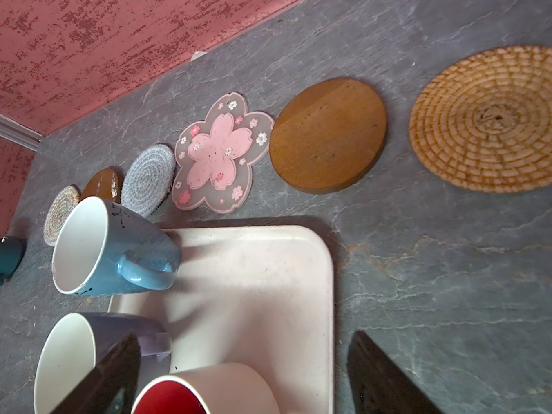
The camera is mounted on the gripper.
A string stretched from the spot at pixel (336, 299) to the spot at pixel (71, 341) would measure 24 cm.
The 3D distance between the spot at pixel (479, 113) and the spot at pixel (5, 16) comes to 62 cm.
The range from the camera to the spot at pixel (71, 341) is 23 cm.
